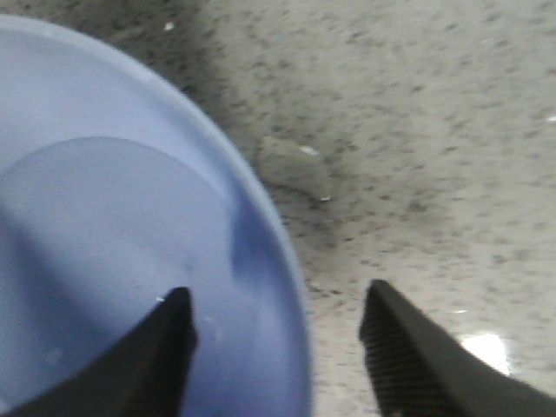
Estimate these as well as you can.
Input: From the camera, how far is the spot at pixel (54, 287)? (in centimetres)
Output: Roughly 16.9 cm.
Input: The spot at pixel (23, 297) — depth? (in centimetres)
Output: Roughly 17.0 cm.
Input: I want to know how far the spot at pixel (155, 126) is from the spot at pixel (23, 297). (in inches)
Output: Roughly 3.4 in.
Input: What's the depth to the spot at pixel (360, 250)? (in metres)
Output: Roughly 0.157 m.
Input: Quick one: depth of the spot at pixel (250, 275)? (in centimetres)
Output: Roughly 16.4 cm.
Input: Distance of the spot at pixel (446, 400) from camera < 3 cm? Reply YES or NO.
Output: NO.
